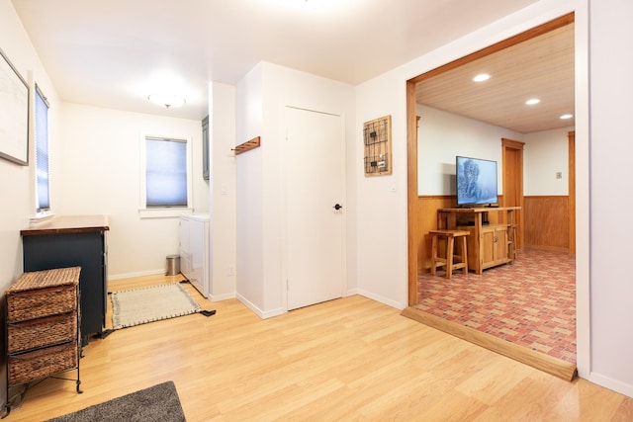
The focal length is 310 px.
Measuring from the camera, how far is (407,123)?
2.88 m

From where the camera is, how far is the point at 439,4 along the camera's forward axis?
2000mm

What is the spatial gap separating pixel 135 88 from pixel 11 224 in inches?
84.4

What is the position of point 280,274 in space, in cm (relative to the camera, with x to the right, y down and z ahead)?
(-34, 59, 287)

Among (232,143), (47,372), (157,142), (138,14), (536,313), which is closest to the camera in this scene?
(47,372)

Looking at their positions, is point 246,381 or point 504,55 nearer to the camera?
point 246,381

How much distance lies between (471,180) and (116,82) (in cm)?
477

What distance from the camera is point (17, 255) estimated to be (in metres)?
1.92

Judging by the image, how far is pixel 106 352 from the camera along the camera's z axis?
2.20 meters

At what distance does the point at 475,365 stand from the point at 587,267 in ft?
2.89

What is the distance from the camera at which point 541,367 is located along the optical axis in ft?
6.24

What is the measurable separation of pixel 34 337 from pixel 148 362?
0.66 m

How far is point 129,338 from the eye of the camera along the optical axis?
2412mm

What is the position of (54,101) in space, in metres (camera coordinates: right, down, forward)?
(-2.91, -1.22, 3.42)

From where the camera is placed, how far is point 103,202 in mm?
4117

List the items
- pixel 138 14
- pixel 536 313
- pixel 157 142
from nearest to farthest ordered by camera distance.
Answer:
pixel 138 14, pixel 536 313, pixel 157 142

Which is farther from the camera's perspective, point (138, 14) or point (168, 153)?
point (168, 153)

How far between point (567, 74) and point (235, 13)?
3473 millimetres

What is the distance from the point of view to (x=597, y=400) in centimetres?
161

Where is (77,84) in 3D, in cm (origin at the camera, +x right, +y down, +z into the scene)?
(-257, -136, 330)

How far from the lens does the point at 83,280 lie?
222 centimetres

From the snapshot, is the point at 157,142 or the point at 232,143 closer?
the point at 232,143

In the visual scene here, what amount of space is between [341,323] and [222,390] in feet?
3.84
